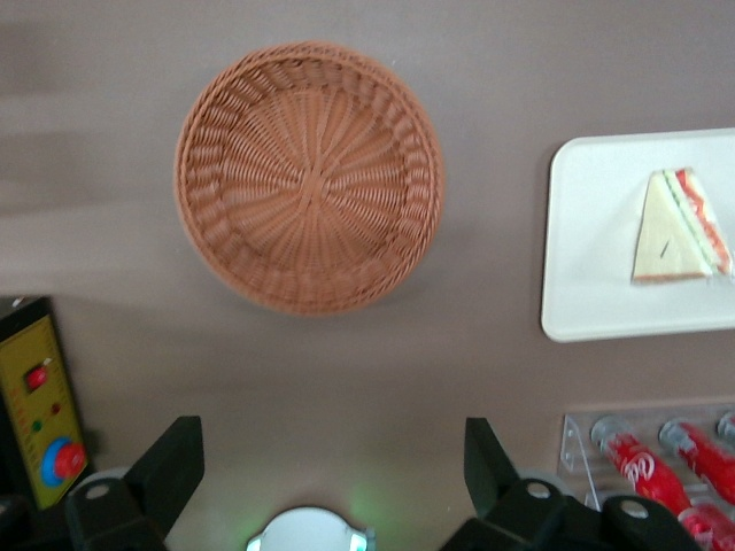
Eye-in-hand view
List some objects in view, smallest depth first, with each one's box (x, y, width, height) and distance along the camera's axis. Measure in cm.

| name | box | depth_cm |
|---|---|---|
| sandwich | [633, 168, 100, 116] | 51.1 |
| brown wicker basket | [175, 42, 268, 273] | 52.0 |
| yellow black control box | [0, 297, 91, 213] | 53.9 |
| white rectangular tray | [542, 129, 193, 213] | 55.2 |
| red soda bottle | [590, 417, 101, 100] | 56.6 |
| red soda bottle | [659, 420, 76, 84] | 59.8 |

